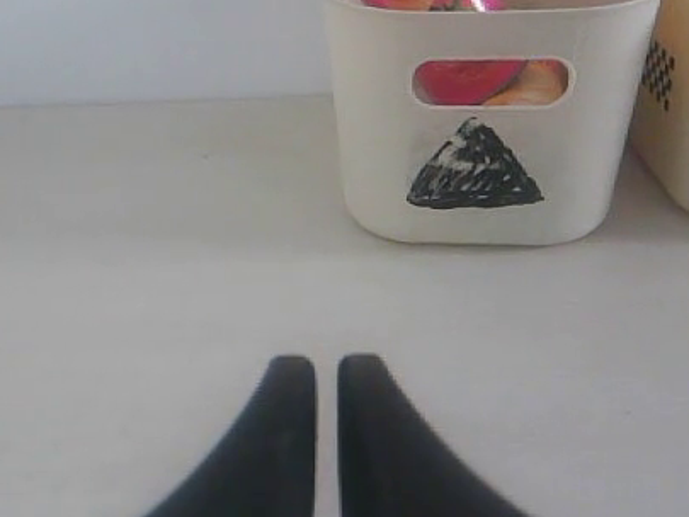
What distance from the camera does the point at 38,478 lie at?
351 mm

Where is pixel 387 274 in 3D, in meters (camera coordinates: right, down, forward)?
(0.023, 0.009, 0.461)

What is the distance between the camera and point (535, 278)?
45.7 cm

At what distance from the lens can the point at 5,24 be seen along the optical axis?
2.077ft

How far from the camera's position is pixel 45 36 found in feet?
2.096

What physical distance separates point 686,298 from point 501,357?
0.110 m

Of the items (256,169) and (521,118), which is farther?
(256,169)

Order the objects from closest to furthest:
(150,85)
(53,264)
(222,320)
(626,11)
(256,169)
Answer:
(626,11) → (222,320) → (53,264) → (256,169) → (150,85)

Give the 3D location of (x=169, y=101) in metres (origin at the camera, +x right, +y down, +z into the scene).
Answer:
(-0.140, -0.125, 0.660)

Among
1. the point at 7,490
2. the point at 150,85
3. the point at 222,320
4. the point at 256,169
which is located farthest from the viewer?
the point at 150,85

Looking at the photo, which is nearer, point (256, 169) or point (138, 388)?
point (138, 388)

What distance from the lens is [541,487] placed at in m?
0.342

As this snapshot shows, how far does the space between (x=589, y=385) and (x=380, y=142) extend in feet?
0.525

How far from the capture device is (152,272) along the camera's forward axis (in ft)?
1.534

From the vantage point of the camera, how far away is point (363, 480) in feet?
0.269

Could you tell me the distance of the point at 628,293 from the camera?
1.456 ft

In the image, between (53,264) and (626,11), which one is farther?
(53,264)

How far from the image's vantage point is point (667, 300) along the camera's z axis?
43.9 cm

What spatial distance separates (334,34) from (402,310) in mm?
147

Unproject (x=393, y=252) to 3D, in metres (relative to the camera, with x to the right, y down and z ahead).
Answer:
(0.028, -0.003, 0.480)

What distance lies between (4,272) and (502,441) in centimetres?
29.0

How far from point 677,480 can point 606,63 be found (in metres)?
0.193

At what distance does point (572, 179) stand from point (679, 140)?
0.079 meters
